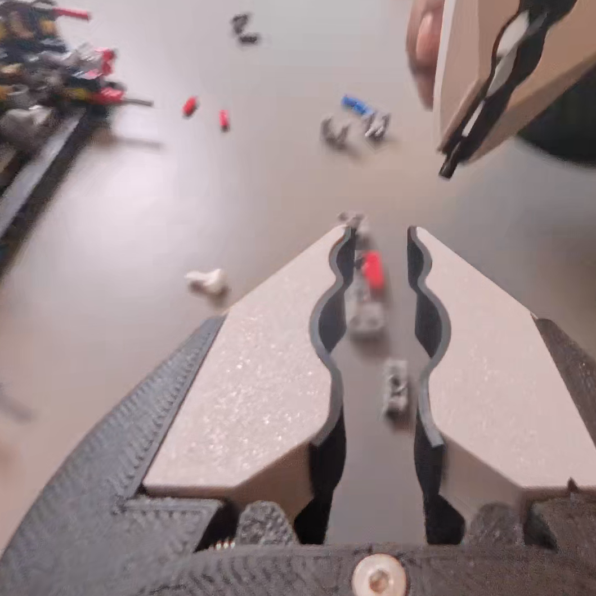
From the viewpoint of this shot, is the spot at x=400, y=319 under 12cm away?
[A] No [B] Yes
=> [A]
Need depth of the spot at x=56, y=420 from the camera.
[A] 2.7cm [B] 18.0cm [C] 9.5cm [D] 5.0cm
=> [B]
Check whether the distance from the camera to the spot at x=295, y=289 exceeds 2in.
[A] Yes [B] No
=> [A]
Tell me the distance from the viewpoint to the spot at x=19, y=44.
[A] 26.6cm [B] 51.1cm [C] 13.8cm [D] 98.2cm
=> [A]
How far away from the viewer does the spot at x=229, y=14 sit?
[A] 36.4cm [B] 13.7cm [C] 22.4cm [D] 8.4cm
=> [A]
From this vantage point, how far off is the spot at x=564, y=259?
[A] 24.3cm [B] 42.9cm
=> [A]
